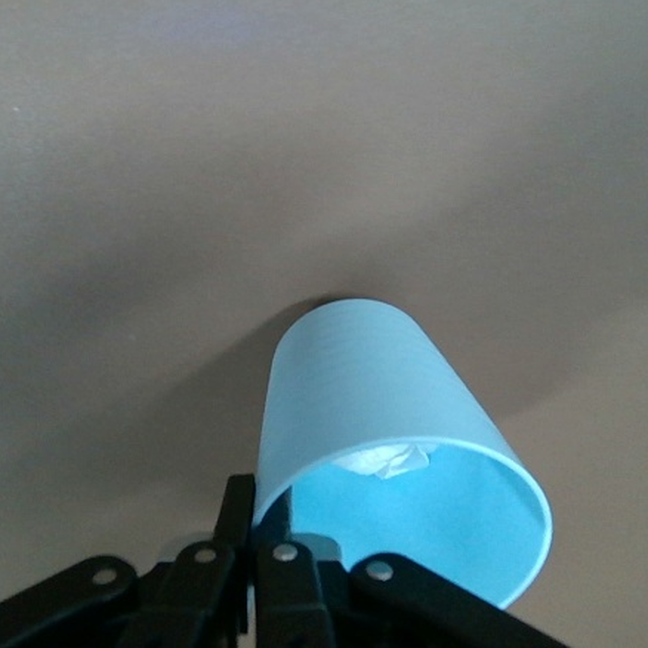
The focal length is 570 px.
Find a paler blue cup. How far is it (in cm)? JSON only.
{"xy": [364, 395], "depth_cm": 14.7}
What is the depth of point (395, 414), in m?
0.14
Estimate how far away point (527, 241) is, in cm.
20.8
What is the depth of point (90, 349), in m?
0.22
